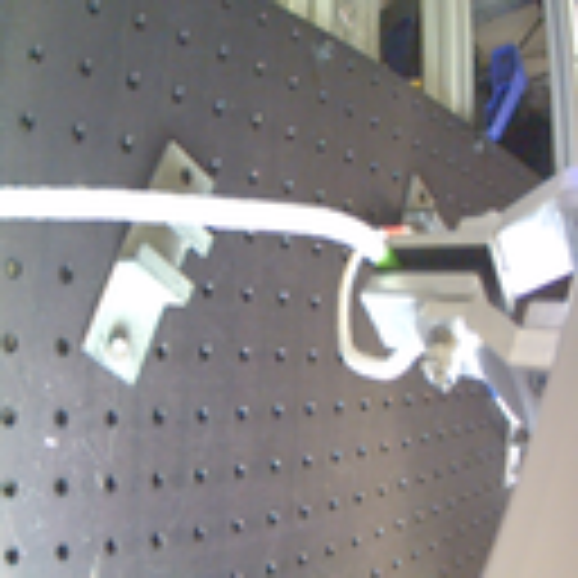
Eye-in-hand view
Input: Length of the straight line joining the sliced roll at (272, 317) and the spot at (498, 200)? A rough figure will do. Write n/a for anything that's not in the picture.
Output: n/a
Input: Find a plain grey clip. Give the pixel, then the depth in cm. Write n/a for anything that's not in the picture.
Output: (142, 268), 20 cm
